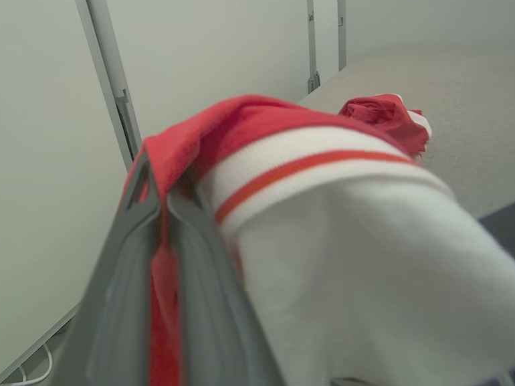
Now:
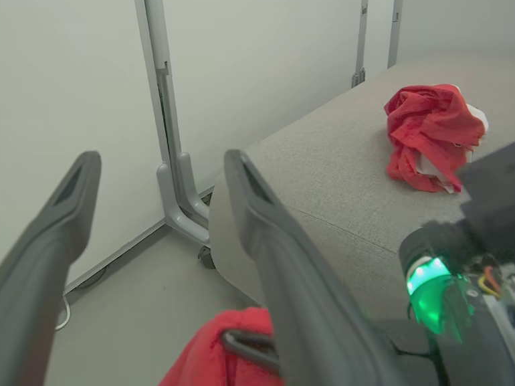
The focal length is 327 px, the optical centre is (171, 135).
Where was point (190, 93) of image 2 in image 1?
[153, 116]
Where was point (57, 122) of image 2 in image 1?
[17, 164]
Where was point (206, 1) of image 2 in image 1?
[158, 25]
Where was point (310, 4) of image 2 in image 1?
[260, 17]
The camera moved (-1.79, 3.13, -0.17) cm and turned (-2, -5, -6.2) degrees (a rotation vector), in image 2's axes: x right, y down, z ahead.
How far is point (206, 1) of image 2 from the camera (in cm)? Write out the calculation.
Match in image 1: (158, 25)
Lens distortion: small
Corrected for the turn = (158, 25) rotated by (2, 5, 6.2) degrees = (199, 13)
Shift in y = 13 − 1 = 12 px
Pixels from centre = 13 − 135 = -122 px
Depth = (focal length × move down − pixels from centre × move ahead) ÷ shift = (327 × 3.13 − (-122) × (-0.17)) ÷ 12 = (1023.51 − 20.74) ÷ 12 = 1002.77 ÷ 12 = 83.6 cm
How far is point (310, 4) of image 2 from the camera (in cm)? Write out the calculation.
Match in image 1: (260, 17)
Lens distortion: small
Corrected for the turn = (260, 17) rotated by (2, 5, 6.2) degrees = (306, 13)
Shift in y = 13 − 4 = 9 px, too small to triangulate
Depth by eye ≈ 113.1 cm
